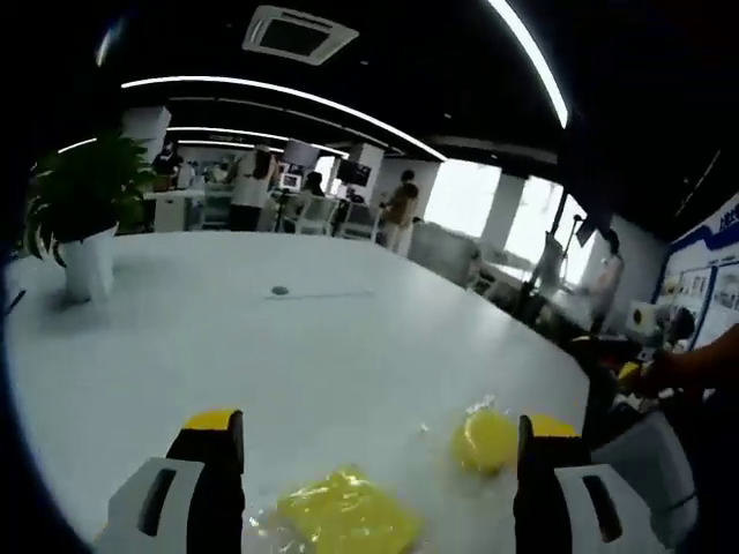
In terms of distance to the camera, between the small round port @ [280, 292] and the surface at [504, 306] the larger belongs to the surface at [504, 306].
The estimated depth of the round block @ [486, 436] from the camera is 22 cm.
How much farther the surface at [524, 163] is than the surface at [187, 211] from the camera: 131 cm.
As far as I can tell, the surface at [553, 360] is 53 cm from the camera.
In the comparison between the surface at [485, 136] and the surface at [232, 356], the closer to the camera is the surface at [232, 356].
